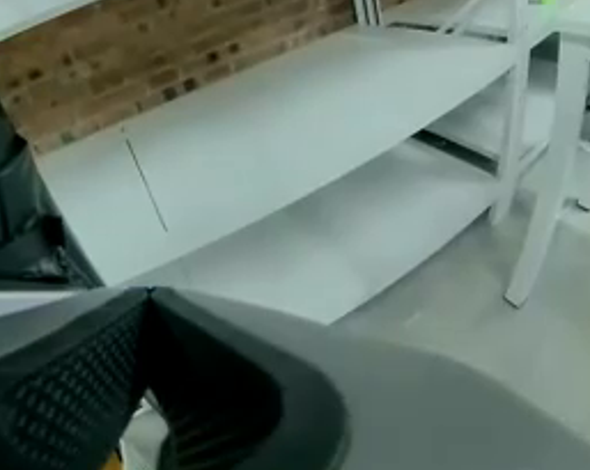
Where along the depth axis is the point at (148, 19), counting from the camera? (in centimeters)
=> 83.1 cm
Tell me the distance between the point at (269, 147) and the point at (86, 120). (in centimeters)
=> 64.0 cm
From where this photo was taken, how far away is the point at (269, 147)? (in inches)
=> 28.0 in
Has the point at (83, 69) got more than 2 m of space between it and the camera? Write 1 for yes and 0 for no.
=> 0
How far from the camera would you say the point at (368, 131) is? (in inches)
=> 27.9 in
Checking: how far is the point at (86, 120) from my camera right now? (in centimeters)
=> 89.9 cm
